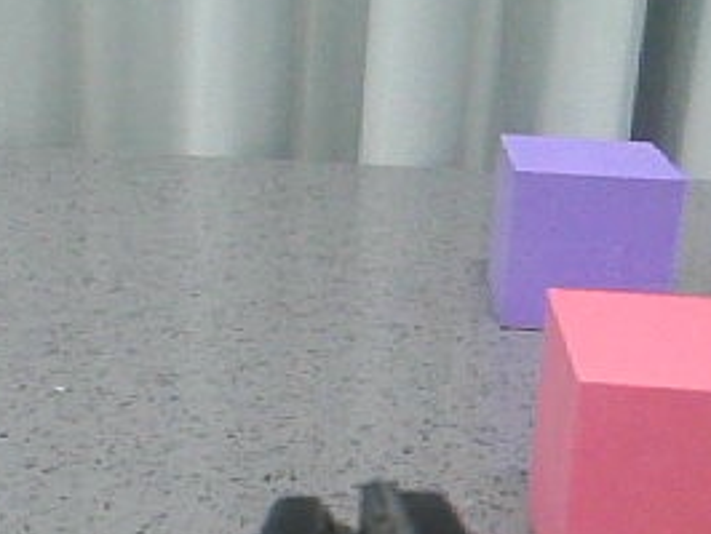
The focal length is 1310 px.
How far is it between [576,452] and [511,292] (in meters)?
0.194

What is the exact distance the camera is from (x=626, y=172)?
18.43 inches

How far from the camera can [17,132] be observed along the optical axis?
0.718 m

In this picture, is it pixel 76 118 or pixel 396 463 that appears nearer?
pixel 396 463

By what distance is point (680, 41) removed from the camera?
0.725 meters

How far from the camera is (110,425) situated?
1.256ft

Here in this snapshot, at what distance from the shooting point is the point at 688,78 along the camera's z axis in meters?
0.728

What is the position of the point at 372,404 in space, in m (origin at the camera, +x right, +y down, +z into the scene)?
(0.005, 0.043, 0.408)

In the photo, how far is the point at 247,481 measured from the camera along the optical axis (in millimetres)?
355

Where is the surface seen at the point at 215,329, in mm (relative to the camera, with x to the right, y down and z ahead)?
(-50, 22, 463)

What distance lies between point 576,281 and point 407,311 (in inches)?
2.50

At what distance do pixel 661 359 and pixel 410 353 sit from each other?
16.6cm

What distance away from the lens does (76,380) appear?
1.354ft

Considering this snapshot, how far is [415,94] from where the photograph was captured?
705 mm

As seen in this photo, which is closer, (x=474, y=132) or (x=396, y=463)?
(x=396, y=463)

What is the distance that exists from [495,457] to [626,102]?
38.2 cm

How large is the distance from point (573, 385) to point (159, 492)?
4.71 inches

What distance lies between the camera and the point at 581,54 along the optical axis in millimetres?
708

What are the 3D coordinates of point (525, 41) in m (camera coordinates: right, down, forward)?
(0.093, -0.123, 0.718)

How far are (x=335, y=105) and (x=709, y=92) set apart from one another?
205mm
